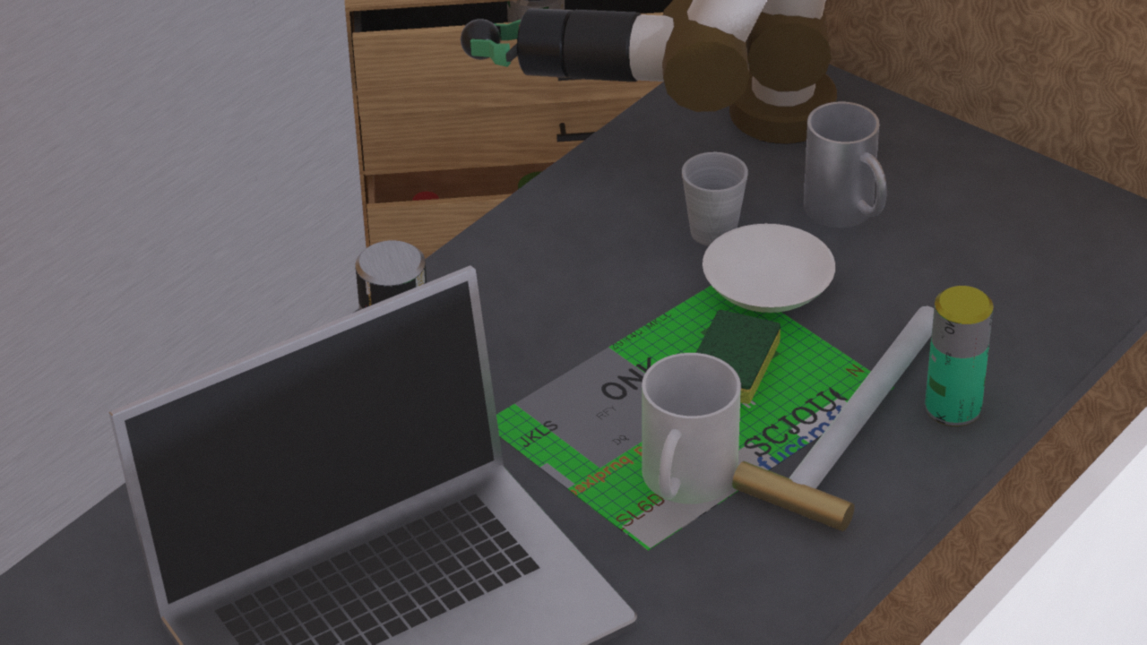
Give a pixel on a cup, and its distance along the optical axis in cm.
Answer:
(713, 193), 258.9 cm

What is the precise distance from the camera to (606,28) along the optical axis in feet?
8.764

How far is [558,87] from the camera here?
3469mm

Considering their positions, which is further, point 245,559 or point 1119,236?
point 1119,236

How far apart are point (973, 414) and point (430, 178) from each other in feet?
4.840

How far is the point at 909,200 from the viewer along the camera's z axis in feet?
8.850

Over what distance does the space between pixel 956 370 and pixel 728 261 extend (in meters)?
0.314

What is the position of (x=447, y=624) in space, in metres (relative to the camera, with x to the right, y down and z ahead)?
(-0.108, 0.260, 2.234)

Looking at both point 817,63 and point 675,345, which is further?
point 817,63

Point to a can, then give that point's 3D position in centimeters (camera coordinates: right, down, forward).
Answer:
(958,356), at (35.1, 3.1, 237.1)

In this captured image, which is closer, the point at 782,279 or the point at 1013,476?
the point at 782,279

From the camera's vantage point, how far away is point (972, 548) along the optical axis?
10.373 ft

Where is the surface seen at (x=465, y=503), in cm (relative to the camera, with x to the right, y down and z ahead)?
(-9.8, 16.4, 234.6)

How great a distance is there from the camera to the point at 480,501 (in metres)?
2.348

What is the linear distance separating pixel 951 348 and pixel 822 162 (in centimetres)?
32.6

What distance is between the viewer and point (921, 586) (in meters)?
3.263

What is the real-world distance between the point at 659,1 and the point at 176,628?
63.43 inches

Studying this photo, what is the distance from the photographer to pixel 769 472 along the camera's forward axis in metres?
2.350

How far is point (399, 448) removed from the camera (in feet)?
7.585
